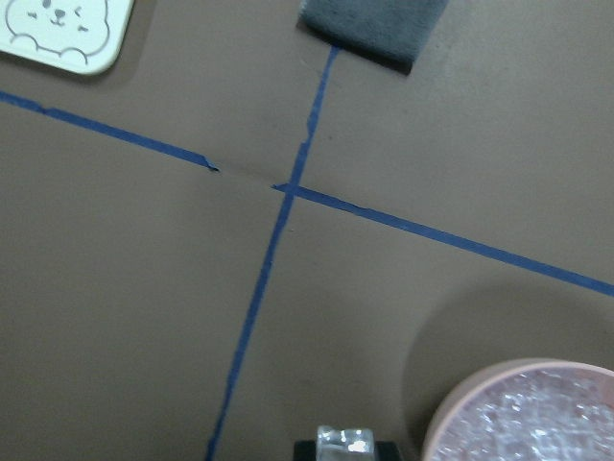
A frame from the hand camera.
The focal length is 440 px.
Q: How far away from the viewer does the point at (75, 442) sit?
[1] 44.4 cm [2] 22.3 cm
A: 1
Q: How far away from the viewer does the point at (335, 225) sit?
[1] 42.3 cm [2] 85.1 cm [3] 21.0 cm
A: 1
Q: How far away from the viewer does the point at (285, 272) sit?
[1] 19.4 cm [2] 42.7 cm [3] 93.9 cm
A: 2
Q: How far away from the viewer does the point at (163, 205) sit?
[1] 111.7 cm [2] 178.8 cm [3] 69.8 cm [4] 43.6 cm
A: 4
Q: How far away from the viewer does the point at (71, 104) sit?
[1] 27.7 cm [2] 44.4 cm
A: 2
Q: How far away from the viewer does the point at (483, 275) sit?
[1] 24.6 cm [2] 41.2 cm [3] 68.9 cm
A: 2
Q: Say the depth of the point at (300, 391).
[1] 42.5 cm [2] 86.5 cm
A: 1
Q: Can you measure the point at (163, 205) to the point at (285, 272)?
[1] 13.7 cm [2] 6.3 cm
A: 1
